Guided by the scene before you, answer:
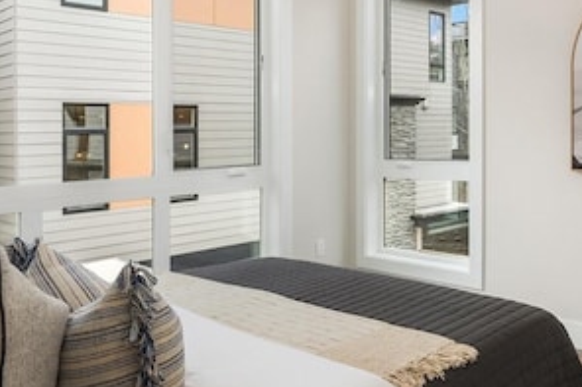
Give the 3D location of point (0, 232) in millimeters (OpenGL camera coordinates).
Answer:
(-1339, -176, -3319)

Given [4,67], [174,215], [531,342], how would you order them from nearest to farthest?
[531,342] → [4,67] → [174,215]

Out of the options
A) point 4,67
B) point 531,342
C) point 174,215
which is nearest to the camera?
point 531,342

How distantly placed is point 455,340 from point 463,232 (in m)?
2.36

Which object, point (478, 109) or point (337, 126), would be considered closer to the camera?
point (478, 109)

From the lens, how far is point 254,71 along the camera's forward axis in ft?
13.7

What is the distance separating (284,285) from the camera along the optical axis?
237 cm

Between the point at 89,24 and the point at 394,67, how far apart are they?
1.93 m

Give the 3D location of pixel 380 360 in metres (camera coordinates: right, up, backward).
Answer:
(0.22, -0.41, -1.59)

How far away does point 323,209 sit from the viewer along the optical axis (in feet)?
14.5

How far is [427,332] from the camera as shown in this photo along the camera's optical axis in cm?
178

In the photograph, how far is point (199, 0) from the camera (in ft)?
12.8

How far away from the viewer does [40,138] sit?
3.35 meters

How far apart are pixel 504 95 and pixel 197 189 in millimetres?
1878

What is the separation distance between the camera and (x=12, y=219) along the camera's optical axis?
330 cm

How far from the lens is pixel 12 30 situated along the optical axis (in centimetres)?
326

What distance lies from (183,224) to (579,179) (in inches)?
88.6

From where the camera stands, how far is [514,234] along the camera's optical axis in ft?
11.9

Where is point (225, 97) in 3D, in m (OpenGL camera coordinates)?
(-0.38, 0.59, -4.05)

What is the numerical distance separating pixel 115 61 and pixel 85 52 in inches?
6.4

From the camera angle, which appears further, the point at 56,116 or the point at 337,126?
the point at 337,126

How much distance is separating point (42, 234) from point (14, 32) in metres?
0.97

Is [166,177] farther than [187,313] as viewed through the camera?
Yes
